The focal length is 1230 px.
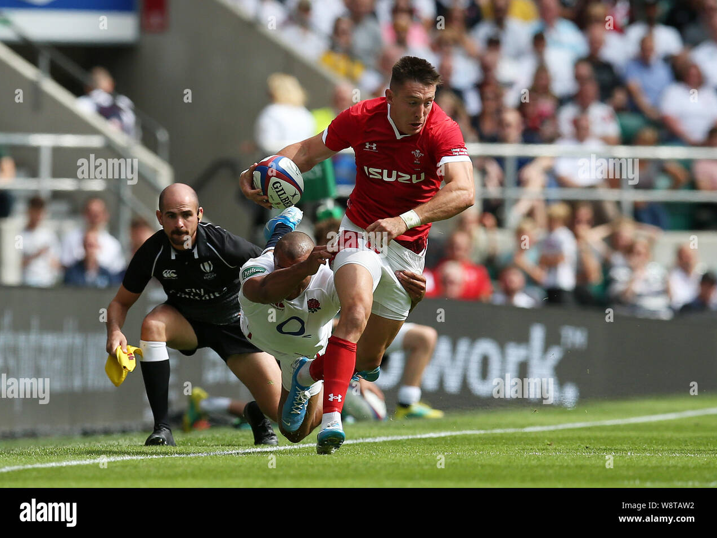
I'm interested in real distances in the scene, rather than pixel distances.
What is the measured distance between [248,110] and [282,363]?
958 centimetres

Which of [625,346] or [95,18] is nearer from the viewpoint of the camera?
[625,346]

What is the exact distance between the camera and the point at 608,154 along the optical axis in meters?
16.4

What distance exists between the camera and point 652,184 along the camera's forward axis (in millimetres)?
16723

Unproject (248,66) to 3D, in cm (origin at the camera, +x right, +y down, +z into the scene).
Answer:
(-159, -292, 1776)

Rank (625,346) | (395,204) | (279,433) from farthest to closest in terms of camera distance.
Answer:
1. (625,346)
2. (279,433)
3. (395,204)

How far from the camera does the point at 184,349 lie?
9288mm

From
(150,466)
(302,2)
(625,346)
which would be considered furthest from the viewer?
(302,2)

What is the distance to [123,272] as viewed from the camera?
43.3 feet

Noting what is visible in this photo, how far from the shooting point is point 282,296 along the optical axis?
25.0 feet

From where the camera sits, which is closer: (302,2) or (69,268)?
(69,268)

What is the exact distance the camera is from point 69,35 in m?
18.4

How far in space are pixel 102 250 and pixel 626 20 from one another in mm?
10214

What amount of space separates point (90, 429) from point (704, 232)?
927 centimetres

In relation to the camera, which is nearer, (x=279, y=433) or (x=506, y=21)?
(x=279, y=433)

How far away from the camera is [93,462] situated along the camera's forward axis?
736cm

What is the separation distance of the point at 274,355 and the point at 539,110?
9.46 metres

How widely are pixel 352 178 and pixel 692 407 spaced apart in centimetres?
466

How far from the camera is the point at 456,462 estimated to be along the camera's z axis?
7216 millimetres

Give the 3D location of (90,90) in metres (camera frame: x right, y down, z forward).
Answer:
(-3.56, -2.37, 16.42)

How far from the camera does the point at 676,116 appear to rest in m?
17.9

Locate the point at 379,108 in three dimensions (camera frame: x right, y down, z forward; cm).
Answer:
(14, -108, 832)
